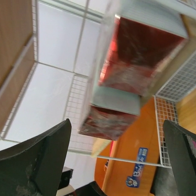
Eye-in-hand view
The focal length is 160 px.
Q: how much left or right till im lined up with the red boxes located at (143, 55)
Reply in plain English.
A: That's 0.016 metres to the right.
